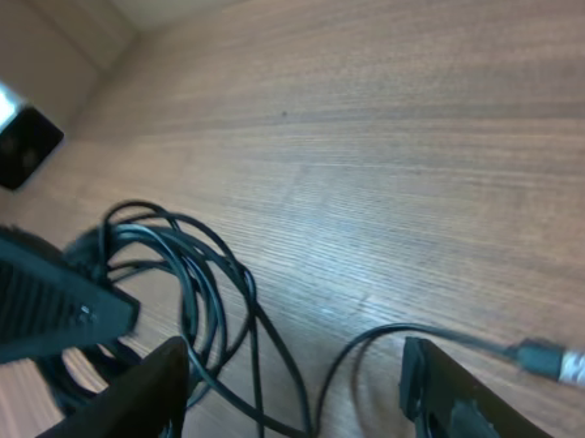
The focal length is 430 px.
| axial distance tip to the small plug at pixel x=545, y=359 | 7.1cm |
| the small plug at pixel x=545, y=359 lateral offset | 10.9cm to the right |
